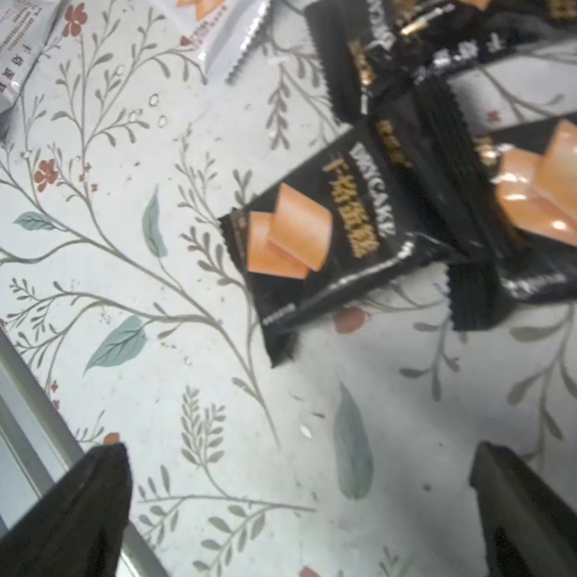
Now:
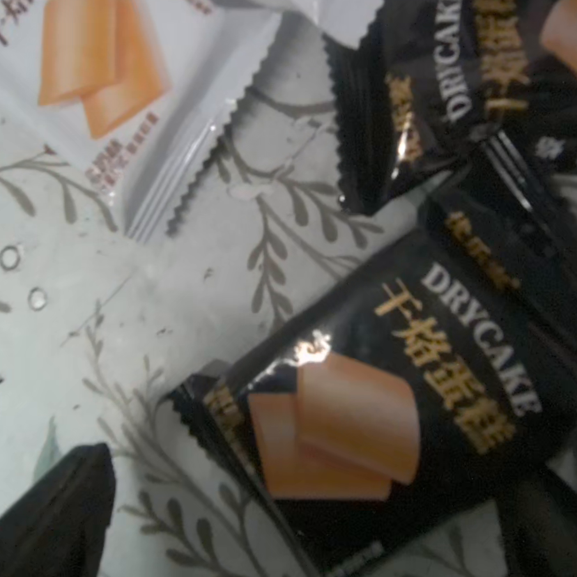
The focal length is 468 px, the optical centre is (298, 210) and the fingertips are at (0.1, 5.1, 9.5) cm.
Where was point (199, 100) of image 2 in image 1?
[252, 2]
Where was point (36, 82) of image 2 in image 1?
out of view
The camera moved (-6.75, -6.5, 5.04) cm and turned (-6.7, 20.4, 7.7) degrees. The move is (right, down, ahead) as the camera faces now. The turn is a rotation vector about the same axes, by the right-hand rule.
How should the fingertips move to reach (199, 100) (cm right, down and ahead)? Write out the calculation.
Same point in image 1: (252, 2)
Lens distortion: small
Without the rotation = (252, 2) rotated by (6.7, -20.4, -7.7) degrees = (21, -77)
Disparity in x = 21 - 199 = -178 px
Pixels from centre = 21 - 298 = -277 px
Depth = (focal length * move right - pixels from centre * move ahead) / disparity = (468 * (-6.75) - (-277) * 5.04) / (-178) = (-3159 - (-1396.08)) / (-178) = -1762.92 / (-178) = 9.9 cm
Right of the camera = (x - centre x) * depth / focal length = (199 - 298) * 9.9 / 468 = -2.1 cm
Down from the camera = (y - centre y) * depth / focal length = (100 - 210) * 9.9 / 468 = -2.3 cm
From the fingertips = (right, down, depth) - fingertips = (-2.1, -2.3, 9.9) - (0.1, 5.1, 9.5) = (-2.2, -7.4, 0.4) cm
Between the fingers? no
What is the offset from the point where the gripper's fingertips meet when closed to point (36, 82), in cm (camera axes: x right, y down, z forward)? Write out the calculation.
Same point in image 1: out of view, so can't triangulate
Depth: about 10.1 cm
Right of the camera: about -5.7 cm
Down from the camera: about -2.6 cm
From the fingertips = (right, down, depth) - fingertips = (-5.7, -2.6, 10.1) - (0.1, 5.1, 9.5) = (-5.8, -7.7, 0.6) cm
Between the fingers? no
